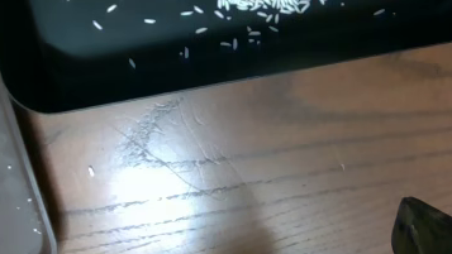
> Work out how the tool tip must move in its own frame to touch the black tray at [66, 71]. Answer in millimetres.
74 millimeters left / 28 millimeters down / 168 millimeters forward
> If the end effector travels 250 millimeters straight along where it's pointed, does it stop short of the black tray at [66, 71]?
No
